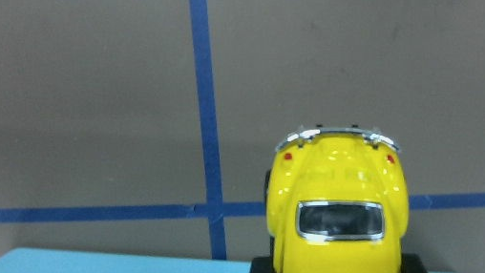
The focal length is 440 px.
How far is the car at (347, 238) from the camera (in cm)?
14.4
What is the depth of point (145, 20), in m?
0.259
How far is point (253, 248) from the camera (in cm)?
28.9
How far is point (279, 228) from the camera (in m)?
0.148
